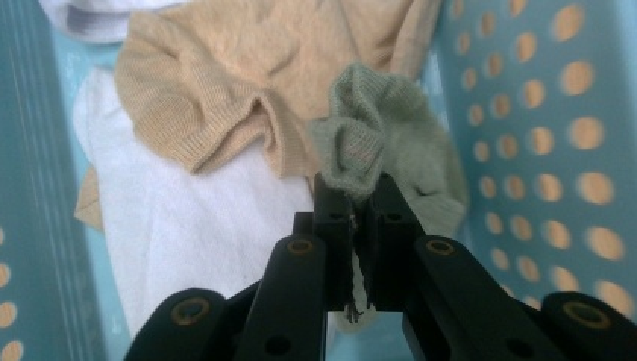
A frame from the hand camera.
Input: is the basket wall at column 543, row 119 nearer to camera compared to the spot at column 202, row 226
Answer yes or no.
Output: yes
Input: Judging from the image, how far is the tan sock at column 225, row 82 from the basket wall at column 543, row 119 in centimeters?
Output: 11.1 cm
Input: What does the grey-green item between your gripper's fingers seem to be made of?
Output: It seems to be made of soft knitted fabric.
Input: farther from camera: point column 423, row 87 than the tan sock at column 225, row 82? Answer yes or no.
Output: yes
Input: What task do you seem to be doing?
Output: Picking clothing items from a basket
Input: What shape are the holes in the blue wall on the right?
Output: The holes are round to oval.
